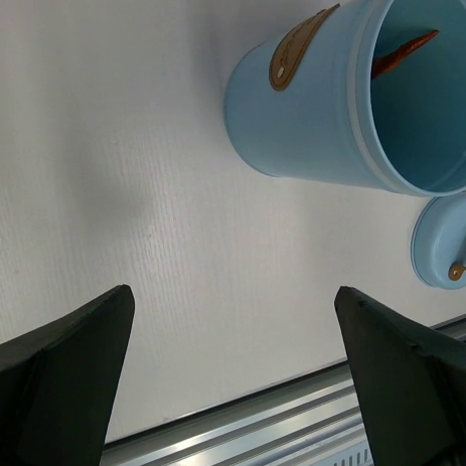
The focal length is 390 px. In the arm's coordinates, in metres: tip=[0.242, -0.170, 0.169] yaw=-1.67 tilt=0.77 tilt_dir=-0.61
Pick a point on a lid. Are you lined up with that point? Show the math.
Lid: pixel (454, 241)
Going straight down, the gripper lands at: (147, 228)
Offset right in the image: about 0.307 m
Offset up in the image: about -0.027 m
Image right, in the arm's axes = (cos(yaw), sin(yaw)) = (cos(-1.67), sin(-1.67)) = (-0.099, -0.995)
Image up, in the arm's axes = (-sin(yaw), cos(yaw)) = (0.995, -0.099)
Move = offset right * image right + offset up * image up = 0.307 * (-0.099, -0.995) + (-0.027) * (0.995, -0.099) = (-0.057, -0.303) m
Goal = tip + move = (0.242, -0.170) + (-0.057, -0.303) = (0.185, -0.473) m
Distance to move = sqrt((-0.057)^2 + (-0.303)^2) = 0.308 m
Lined up (within 0.02 m)? 0.308 >= 0.02, so no
